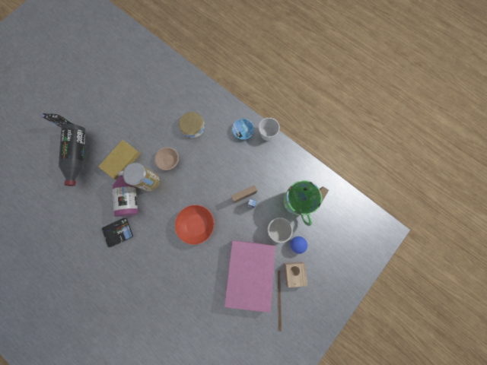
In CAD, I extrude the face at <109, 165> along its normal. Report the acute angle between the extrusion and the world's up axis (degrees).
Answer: roughly 0 degrees
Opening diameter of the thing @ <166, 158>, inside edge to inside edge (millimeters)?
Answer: roughly 72 mm
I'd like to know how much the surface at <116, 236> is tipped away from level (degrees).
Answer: roughly 0 degrees
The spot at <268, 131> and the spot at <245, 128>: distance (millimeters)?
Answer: roughly 84 mm
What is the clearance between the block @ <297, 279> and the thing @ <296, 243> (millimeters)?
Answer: roughly 27 mm
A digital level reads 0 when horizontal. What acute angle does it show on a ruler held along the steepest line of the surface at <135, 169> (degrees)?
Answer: roughly 0 degrees
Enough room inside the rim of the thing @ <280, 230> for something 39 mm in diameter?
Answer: yes
